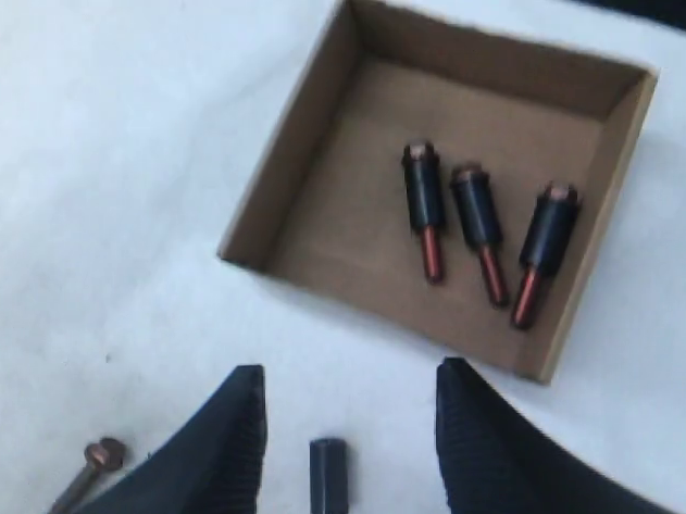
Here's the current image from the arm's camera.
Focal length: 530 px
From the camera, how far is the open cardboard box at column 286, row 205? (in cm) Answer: 31.4 cm
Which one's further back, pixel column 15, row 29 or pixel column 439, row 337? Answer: pixel column 15, row 29
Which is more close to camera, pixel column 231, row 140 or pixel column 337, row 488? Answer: pixel column 337, row 488
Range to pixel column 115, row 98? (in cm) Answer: 35.1 cm
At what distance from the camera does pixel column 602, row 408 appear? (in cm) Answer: 26.1 cm
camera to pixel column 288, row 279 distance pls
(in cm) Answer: 30.8 cm
